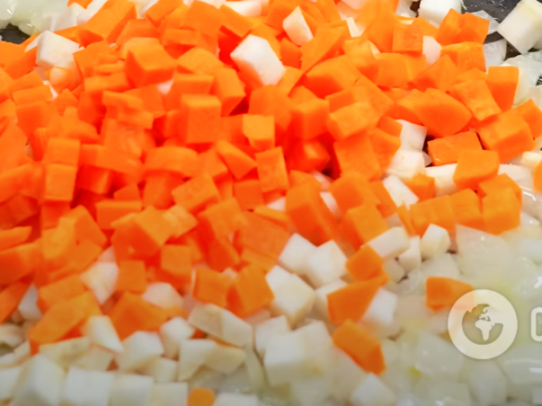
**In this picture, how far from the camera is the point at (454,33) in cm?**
The camera is 32.9 cm from the point at (454,33).

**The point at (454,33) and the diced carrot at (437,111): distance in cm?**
The distance is about 2.9 cm.

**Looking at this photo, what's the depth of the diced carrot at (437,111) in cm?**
Approximately 30.6 cm.

